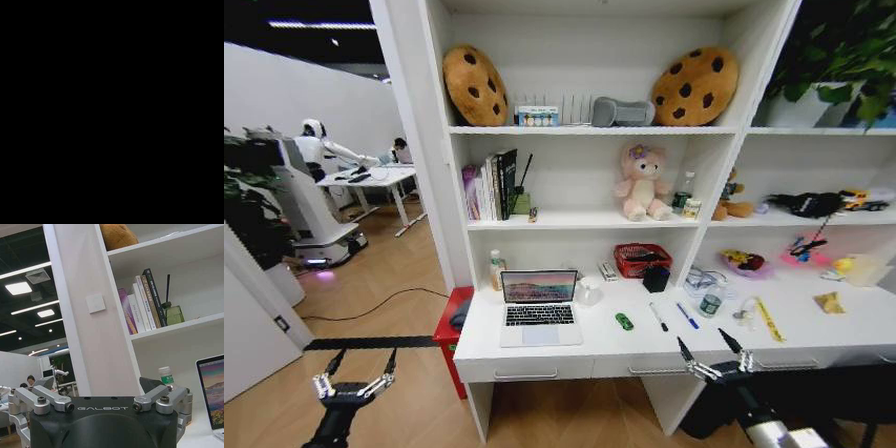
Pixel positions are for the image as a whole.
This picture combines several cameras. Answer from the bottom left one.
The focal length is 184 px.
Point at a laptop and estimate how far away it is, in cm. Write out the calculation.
Location: (219, 392)
Opposite edges: (215, 356), (215, 435)
Apparent span = 435 - 356 = 79 px
True span ~ 21.7 cm
Distance = focal length * true span / apparent span = 184 * 21.7 / 79 = 50.5 cm
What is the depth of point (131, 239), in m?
0.744
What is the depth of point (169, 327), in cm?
65.4
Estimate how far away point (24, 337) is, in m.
6.667
